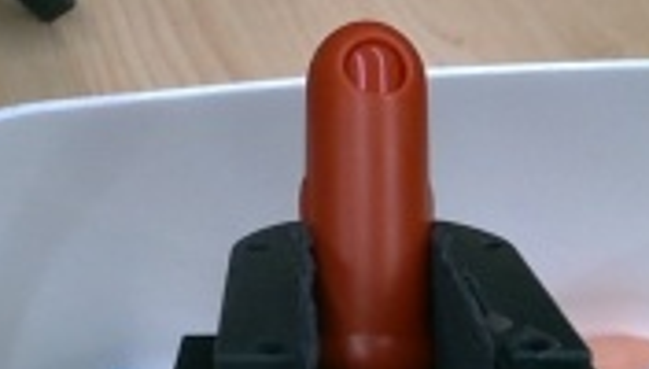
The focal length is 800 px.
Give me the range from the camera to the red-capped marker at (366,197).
~4.0 in
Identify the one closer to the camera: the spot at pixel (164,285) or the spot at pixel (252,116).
the spot at pixel (252,116)
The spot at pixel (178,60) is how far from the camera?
~14.0 in
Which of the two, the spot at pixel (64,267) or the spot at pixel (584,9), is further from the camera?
the spot at pixel (584,9)
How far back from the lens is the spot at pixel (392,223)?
~4.0 in
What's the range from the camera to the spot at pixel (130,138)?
~6.4 in
